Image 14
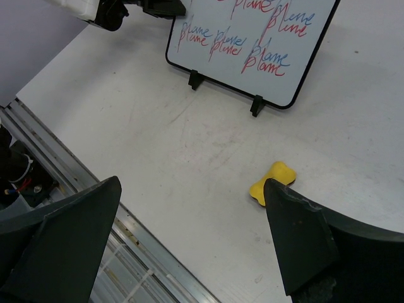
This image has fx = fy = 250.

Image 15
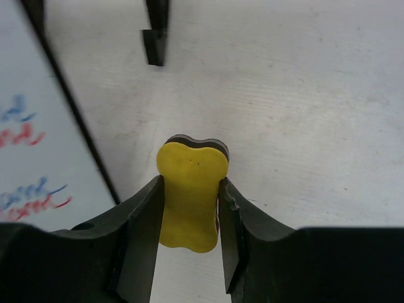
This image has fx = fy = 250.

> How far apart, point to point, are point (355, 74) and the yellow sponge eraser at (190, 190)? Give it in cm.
18.3 centimeters
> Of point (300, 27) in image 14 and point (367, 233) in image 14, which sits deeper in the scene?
Point (300, 27) in image 14, by depth.
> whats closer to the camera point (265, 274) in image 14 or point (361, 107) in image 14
Looks like point (265, 274) in image 14.
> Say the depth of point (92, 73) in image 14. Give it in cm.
64.5 centimeters from the camera.
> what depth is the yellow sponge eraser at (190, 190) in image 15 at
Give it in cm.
Its depth is about 13.9 centimeters.
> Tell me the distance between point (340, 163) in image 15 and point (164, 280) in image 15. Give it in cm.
I'd say 21.5 centimeters.
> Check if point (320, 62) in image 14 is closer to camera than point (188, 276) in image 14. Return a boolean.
False
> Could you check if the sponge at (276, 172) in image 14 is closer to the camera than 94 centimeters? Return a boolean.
True
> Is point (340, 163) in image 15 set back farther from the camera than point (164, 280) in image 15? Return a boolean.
False
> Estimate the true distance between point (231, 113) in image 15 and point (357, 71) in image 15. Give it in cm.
~11.5 centimeters
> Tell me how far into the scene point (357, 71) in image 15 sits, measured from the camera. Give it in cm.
I'd say 21.4 centimeters.
